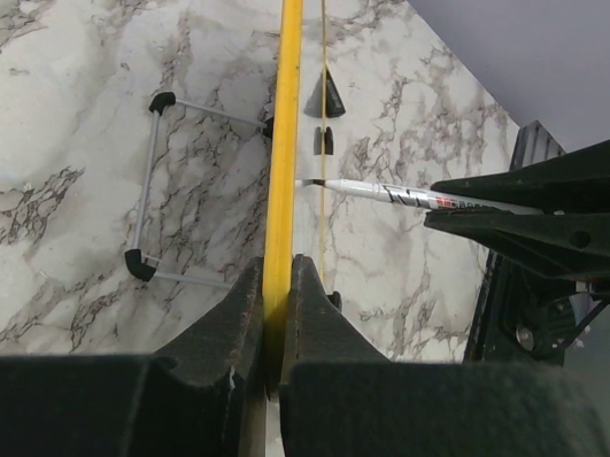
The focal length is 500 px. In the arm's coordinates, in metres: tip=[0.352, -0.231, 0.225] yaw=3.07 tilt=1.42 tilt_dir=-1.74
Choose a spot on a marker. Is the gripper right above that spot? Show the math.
Marker: pixel (384, 193)
Going straight down, the gripper lands at: (103, 381)
Error right in the picture ≈ 0.090 m
Error up in the picture ≈ 0.081 m
Picture right, in the arm's axes = (cos(yaw), sin(yaw)) = (cos(3.07), sin(3.07)) = (-0.997, 0.072)
Picture up, in the arm's axes = (-sin(yaw), cos(yaw)) = (-0.072, -0.997)
Move = error right × picture right + error up × picture up = 0.090 × (-0.997, 0.072) + 0.081 × (-0.072, -0.997) = (-0.096, -0.074) m
New position = tip + move = (0.352, -0.231) + (-0.096, -0.074) = (0.256, -0.305) m
Length of the move = √((-0.096)² + (-0.074)²) = 0.121 m
Lined up (within 0.02 m)? 0.121 ≥ 0.02, so no
